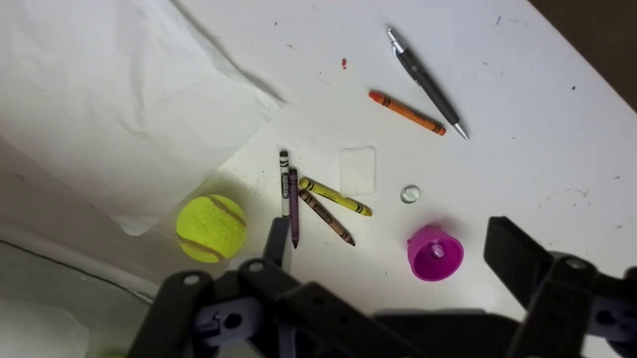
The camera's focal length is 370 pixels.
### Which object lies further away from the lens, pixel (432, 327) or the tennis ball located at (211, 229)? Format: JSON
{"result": "tennis ball located at (211, 229)"}

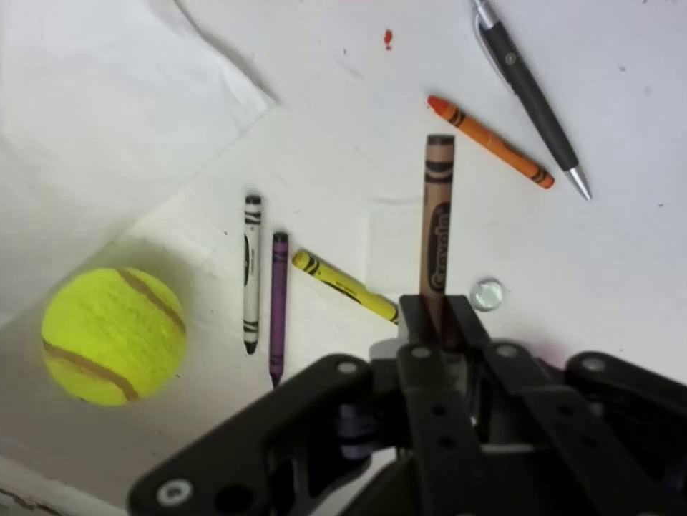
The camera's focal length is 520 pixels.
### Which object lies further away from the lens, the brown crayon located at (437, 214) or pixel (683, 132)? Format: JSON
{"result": "pixel (683, 132)"}

